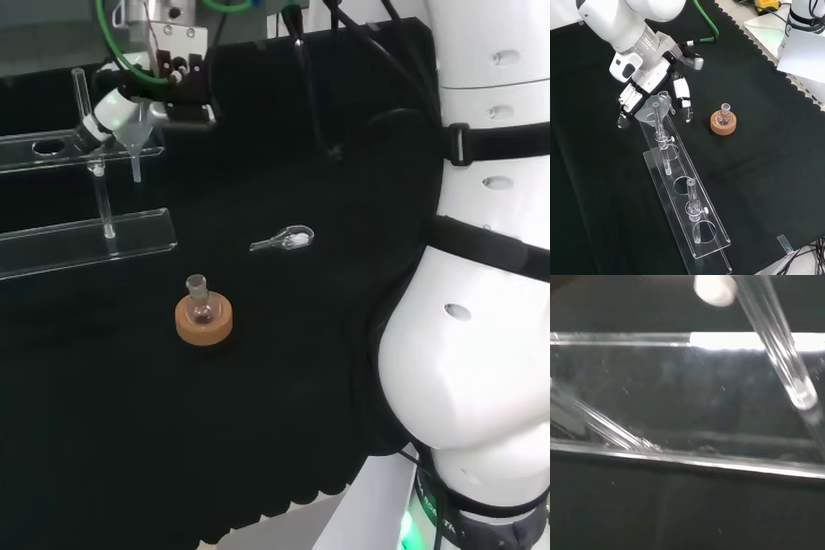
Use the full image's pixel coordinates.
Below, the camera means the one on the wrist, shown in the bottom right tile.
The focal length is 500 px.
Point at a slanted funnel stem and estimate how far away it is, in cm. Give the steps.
Position in the image: (778, 353)
Opposite edges: (764, 345), (791, 334)
Apparent span = √((791 − 764)² + (345 − 334)²) = 29 px
Real span ≈ 1.4 cm
Distance from the camera = focal length × real span ÷ apparent span = 500 × 1.4 ÷ 29 = 24.1 cm
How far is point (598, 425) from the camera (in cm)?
35.3
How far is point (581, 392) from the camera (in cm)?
37.1
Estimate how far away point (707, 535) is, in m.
0.296
